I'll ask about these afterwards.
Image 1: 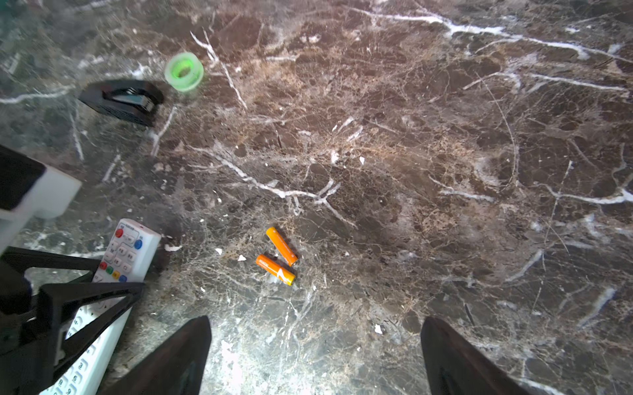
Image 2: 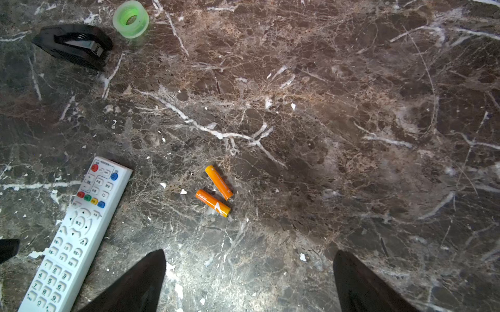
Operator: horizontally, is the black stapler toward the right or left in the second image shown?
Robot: Left.
